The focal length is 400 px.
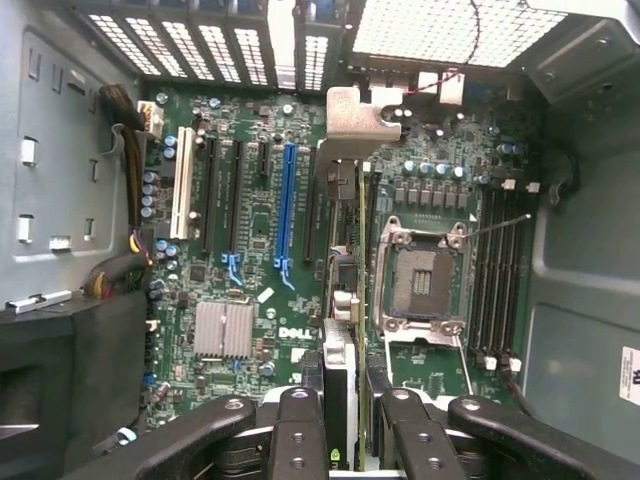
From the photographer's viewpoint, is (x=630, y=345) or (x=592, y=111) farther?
(x=592, y=111)

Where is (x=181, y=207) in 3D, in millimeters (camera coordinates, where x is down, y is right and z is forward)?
(-29, -105, 300)

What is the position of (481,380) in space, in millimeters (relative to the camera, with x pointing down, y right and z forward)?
(114, 137, 329)

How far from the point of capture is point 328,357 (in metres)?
0.135

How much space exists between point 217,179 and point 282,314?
12.0 cm

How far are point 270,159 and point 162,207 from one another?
9.4cm

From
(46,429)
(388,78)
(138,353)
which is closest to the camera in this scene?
(46,429)

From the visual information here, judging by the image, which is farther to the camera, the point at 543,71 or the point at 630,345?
the point at 543,71

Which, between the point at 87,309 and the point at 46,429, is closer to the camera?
the point at 46,429

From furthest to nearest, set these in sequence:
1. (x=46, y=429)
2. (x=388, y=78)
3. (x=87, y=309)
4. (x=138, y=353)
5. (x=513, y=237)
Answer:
1. (x=513, y=237)
2. (x=388, y=78)
3. (x=138, y=353)
4. (x=87, y=309)
5. (x=46, y=429)

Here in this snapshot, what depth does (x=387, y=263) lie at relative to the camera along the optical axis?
1.052 ft

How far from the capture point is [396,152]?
32.0 cm

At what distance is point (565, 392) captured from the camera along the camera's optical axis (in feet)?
0.907

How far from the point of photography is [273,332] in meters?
0.319

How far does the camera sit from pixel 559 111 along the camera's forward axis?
1.000 feet

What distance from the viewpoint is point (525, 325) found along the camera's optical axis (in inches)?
12.85

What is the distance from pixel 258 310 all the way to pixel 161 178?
131 millimetres

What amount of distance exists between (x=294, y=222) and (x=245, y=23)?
0.147 meters

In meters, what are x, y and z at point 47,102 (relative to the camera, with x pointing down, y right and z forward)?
(-0.075, -0.142, 0.204)

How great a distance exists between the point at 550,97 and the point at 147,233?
0.311 m

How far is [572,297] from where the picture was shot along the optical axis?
27.9 centimetres

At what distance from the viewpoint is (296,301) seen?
31.9cm
